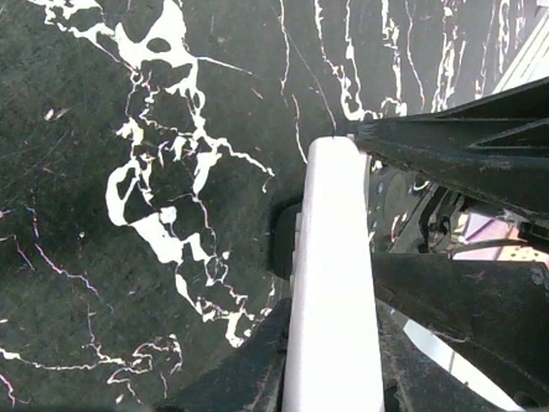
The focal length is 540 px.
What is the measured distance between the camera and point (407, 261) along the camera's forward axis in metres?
0.195

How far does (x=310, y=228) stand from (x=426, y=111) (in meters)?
0.294

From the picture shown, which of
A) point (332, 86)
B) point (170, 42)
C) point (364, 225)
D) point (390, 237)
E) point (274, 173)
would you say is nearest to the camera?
point (364, 225)

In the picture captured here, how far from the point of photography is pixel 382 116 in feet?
1.086

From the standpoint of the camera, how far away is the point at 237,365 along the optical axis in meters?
0.098

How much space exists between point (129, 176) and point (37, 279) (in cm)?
4.3

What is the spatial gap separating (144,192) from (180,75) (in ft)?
0.138

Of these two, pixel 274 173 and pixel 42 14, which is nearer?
pixel 42 14

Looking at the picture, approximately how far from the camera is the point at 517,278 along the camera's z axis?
0.603 ft

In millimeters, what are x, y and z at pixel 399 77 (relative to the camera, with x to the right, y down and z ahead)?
(79, -80, 336)

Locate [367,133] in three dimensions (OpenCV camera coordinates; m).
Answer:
(0.030, -0.023, 0.169)

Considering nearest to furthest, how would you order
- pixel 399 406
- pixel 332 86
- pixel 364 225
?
pixel 399 406
pixel 364 225
pixel 332 86

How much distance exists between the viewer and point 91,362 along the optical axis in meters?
0.192

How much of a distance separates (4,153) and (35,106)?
1.5cm

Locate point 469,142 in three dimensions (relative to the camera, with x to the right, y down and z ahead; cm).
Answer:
(5.7, -1.9, 15.2)

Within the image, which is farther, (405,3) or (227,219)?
(405,3)

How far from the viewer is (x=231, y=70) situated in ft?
0.691

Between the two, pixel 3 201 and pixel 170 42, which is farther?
pixel 170 42

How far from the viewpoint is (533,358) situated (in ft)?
0.501

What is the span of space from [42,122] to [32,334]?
0.211ft

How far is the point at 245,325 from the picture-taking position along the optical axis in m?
0.269

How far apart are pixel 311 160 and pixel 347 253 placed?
49mm

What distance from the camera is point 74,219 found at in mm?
172
